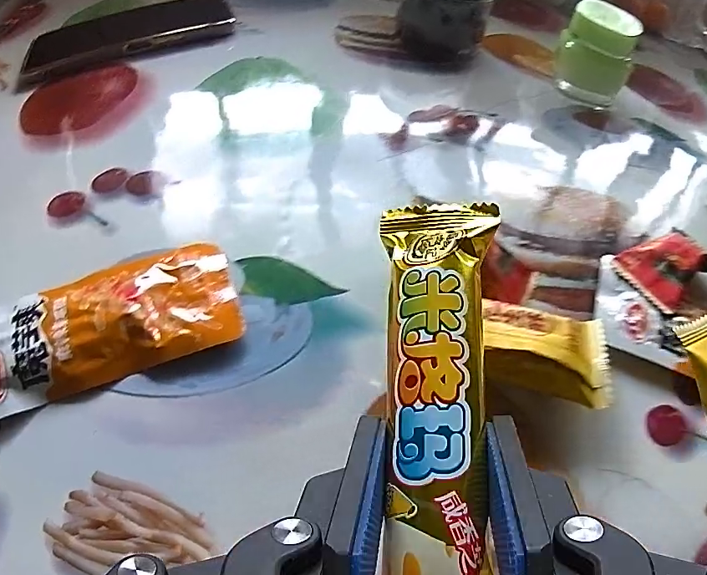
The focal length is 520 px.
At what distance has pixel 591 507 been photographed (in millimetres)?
152

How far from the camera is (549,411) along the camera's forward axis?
174 millimetres

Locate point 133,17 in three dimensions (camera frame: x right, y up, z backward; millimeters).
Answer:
(-176, 205, -331)

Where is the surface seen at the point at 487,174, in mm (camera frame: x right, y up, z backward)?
(68, 59, -254)

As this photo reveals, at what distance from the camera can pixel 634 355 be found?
7.28 inches

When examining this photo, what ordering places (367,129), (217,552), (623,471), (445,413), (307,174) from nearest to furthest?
1. (445,413)
2. (217,552)
3. (623,471)
4. (307,174)
5. (367,129)

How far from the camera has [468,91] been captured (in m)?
0.31

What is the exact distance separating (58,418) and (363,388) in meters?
0.11

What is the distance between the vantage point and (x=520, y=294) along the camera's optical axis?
8.04 inches

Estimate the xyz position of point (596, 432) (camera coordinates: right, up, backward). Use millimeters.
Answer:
(89, -54, -170)

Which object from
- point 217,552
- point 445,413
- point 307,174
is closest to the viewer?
point 445,413

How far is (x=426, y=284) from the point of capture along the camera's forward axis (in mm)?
128

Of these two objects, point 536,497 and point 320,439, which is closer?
point 536,497

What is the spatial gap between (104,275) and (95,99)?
0.496 ft

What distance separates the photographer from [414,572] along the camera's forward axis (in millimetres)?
93

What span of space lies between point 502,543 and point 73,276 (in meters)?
0.19

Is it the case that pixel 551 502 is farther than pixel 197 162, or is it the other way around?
pixel 197 162

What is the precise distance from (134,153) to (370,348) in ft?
0.54

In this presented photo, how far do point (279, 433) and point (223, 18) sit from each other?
0.30m

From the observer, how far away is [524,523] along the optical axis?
7.6 cm

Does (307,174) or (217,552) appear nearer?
(217,552)

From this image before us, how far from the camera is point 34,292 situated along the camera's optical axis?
0.19m

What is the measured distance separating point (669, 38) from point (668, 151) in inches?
9.51
